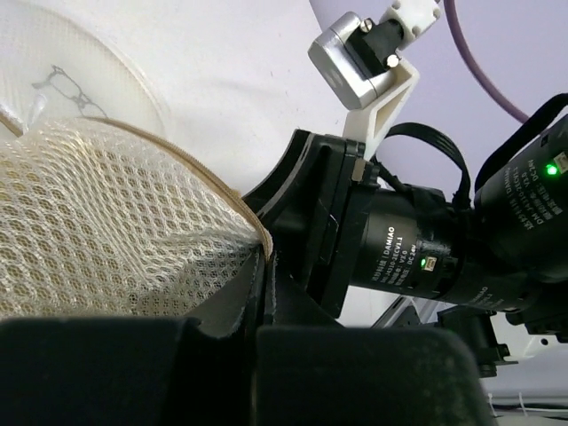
Do you think point <274, 157> or point <444, 21> is closer to the camera? Reply in plain English. -> Point <274, 157>.
closer one? point <65, 69> / point <552, 169>
Reply in plain English. -> Point <552, 169>, it seems.
Distance of point <300, 125> from camera < 24 cm? (Y/N) -> N
Of the two, point <353, 316> and point <60, 165>, which one is farther back? Reply in plain English. -> Point <353, 316>, I'd say.
